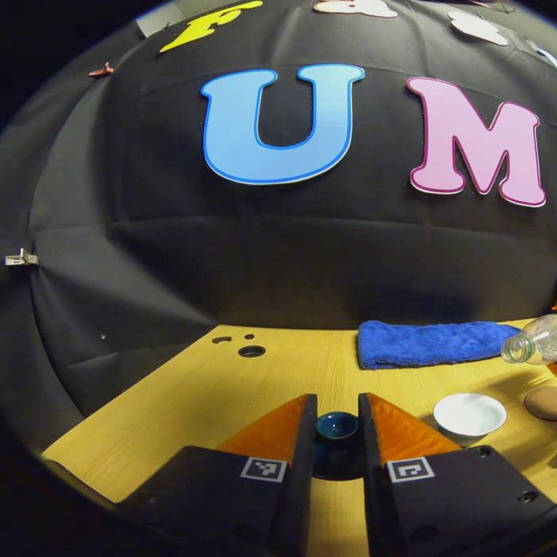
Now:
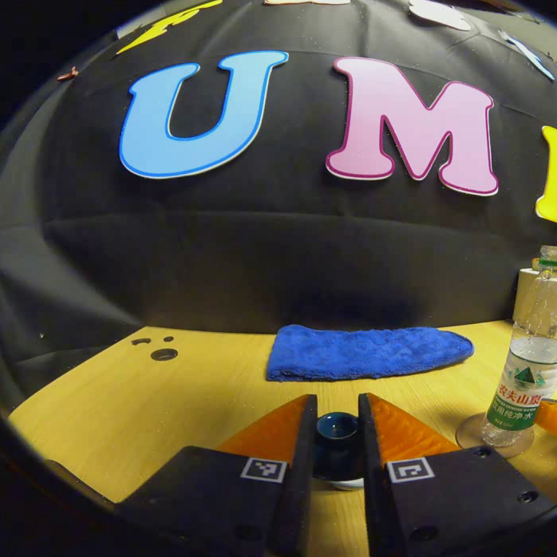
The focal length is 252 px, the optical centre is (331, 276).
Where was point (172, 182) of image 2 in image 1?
[268, 188]
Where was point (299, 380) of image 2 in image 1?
[390, 367]
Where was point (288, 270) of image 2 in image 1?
[374, 272]
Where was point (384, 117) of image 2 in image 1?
[454, 138]
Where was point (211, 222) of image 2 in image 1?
[305, 227]
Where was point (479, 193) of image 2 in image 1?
[531, 205]
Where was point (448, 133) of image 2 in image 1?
[505, 152]
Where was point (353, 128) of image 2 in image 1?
[430, 147]
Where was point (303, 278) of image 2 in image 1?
[387, 278]
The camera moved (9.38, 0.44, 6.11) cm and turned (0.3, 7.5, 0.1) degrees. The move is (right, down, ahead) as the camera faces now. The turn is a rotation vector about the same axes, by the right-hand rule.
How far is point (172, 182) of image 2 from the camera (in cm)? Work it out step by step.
Same point in image 1: (268, 188)
Lens distortion: too large to triangulate
Depth ≈ 33.5 cm
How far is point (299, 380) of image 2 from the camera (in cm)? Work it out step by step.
Same point in image 1: (390, 367)
Lens distortion: too large to triangulate
Depth ≈ 34.2 cm
